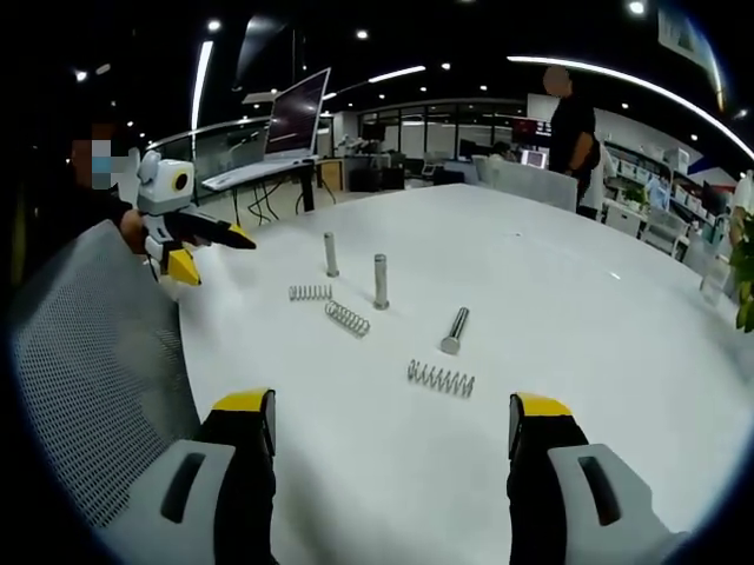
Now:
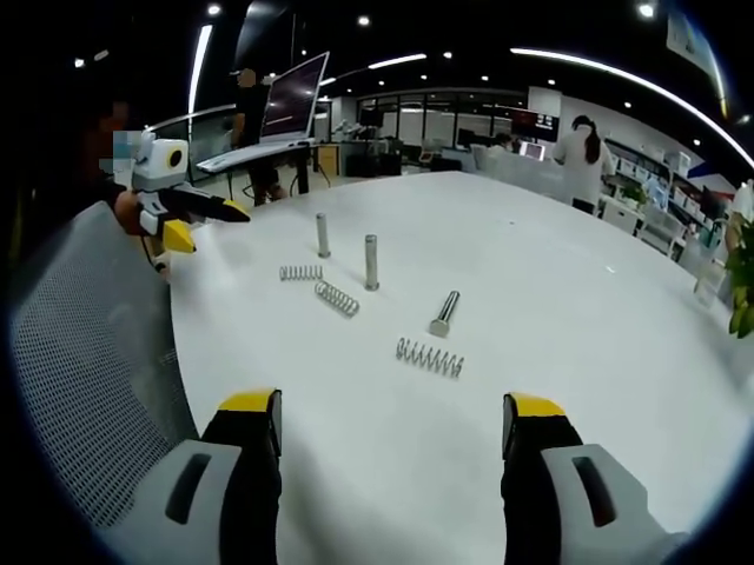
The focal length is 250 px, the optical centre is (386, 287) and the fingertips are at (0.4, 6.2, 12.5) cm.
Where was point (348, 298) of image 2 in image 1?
[358, 318]
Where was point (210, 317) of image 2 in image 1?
[219, 339]
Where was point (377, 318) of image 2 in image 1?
[388, 337]
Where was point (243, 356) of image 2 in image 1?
[253, 377]
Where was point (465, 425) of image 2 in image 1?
[476, 441]
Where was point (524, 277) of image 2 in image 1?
[531, 289]
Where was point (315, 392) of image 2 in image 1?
[325, 412]
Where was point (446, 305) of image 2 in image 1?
[456, 322]
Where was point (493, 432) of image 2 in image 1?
[499, 438]
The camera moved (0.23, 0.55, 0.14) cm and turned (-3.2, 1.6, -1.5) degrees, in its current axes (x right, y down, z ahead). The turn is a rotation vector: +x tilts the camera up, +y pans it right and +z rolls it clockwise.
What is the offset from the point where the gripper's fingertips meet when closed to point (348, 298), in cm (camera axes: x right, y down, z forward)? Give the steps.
Same point in image 1: (358, 318)
Lens distortion: small
Corrected for the turn = (358, 318) rotated by (3.2, -1.6, 1.5) degrees = (350, 303)
Disparity in y = 303 - 298 = 5 px, too small to triangulate
Depth by eye ≈ 24.0 cm
Right of the camera = (x - centre x) · depth / focal length = (348 - 386) · 24.0 / 250 = -3.6 cm
Down from the camera = (y - centre y) · depth / focal length = (298 - 287) · 24.0 / 250 = 1.1 cm
From the fingertips = (right, down, depth) - fingertips = (-3.6, 1.1, 24.0) - (0.4, 6.2, 12.5) = (-4.0, -5.1, 11.5) cm
Between the fingers? no
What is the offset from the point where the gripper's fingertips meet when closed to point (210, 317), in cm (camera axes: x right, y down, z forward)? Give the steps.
Same point in image 1: (219, 339)
Lens distortion: too large to triangulate
Depth by eye ≈ 21.8 cm
Right of the camera ≈ -18.8 cm
Down from the camera ≈ 3.1 cm
From the fingertips = (right, down, depth) - fingertips = (-18.8, 3.1, 21.8) - (0.4, 6.2, 12.5) = (-19.2, -3.1, 9.3) cm
Between the fingers? no
